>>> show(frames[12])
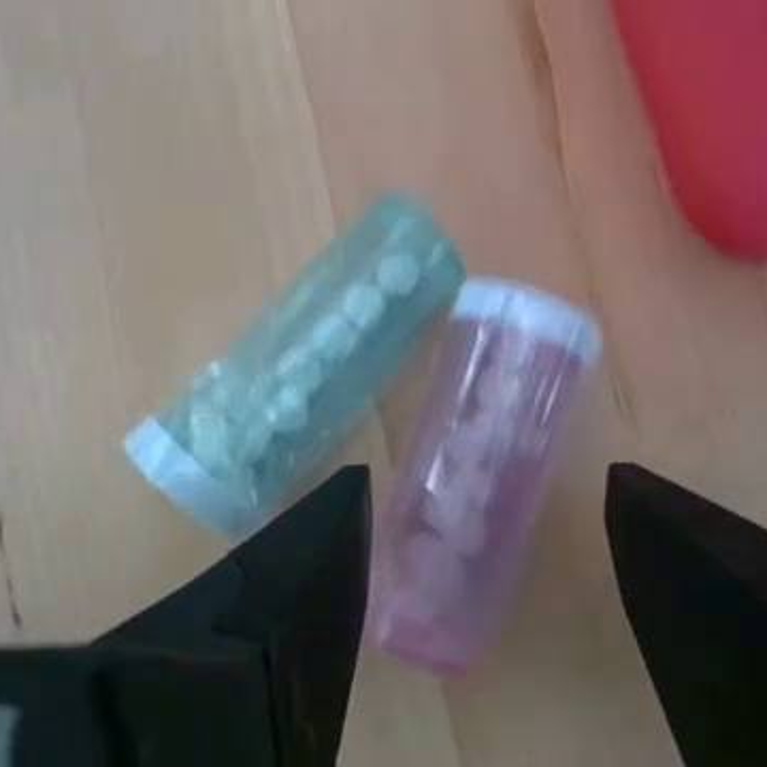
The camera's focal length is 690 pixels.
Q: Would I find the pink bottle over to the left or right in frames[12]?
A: right
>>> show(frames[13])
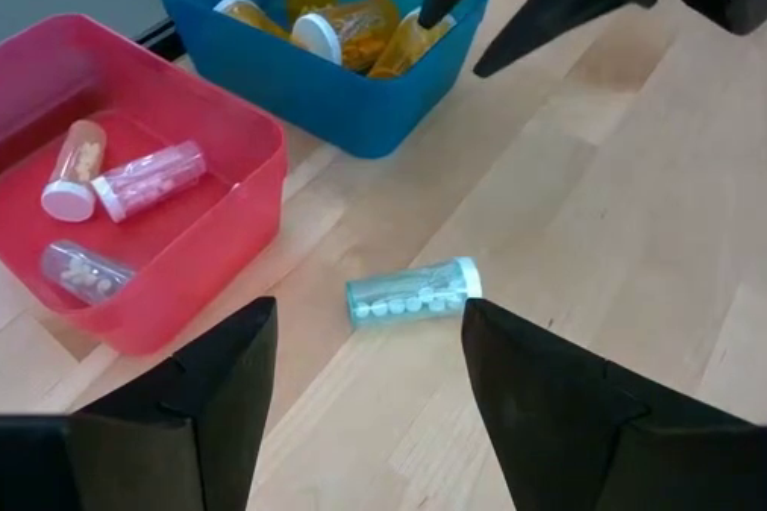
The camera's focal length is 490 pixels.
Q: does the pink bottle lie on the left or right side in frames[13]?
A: left
